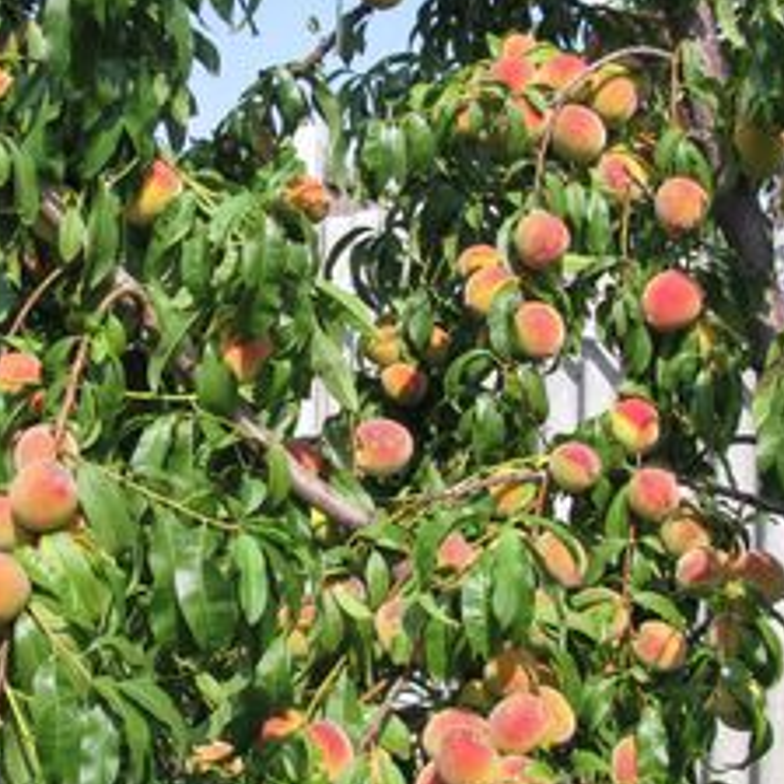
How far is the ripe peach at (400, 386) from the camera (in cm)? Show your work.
Edge pixels: (379, 381), (427, 381)
Real size ≈ 5.0 cm
Size in the image = 427 - 379 = 48 px
Focal length ≈ 1890 px
Distance from the camera = focal length · real size / size in the image = 1890 · 5.0 / 48 = 196.9 cm
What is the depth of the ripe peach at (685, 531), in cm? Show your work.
Edge pixels: (660, 540), (706, 525)
Real size ≈ 4.6 cm
Size in the image = √((706 - 660)² + (540 - 525)²) = 48 px
Distance from the camera = focal length · real size / size in the image = 1890 · 4.6 / 48 = 181.1 cm
